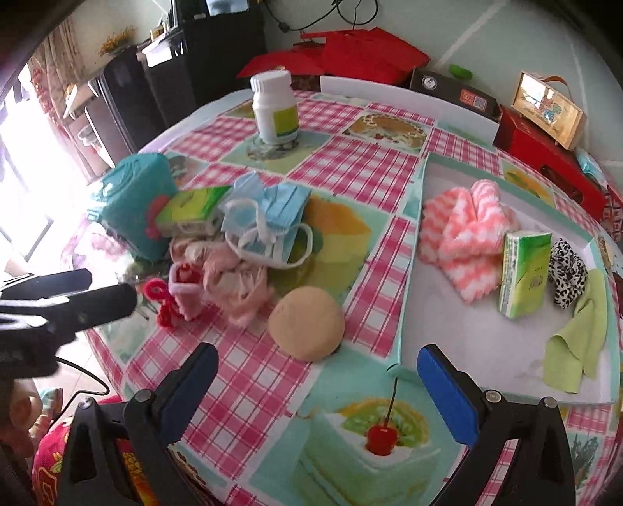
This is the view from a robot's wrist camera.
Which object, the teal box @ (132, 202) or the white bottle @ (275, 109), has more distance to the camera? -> the white bottle
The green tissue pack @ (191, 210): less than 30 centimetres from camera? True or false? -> true
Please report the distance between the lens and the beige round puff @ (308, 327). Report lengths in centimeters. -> around 15 centimetres
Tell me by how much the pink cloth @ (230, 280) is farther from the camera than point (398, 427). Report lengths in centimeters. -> around 4 centimetres
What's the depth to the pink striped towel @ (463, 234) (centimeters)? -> around 15 centimetres
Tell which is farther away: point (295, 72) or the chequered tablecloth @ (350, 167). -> point (295, 72)
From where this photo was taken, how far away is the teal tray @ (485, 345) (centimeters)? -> around 14 centimetres
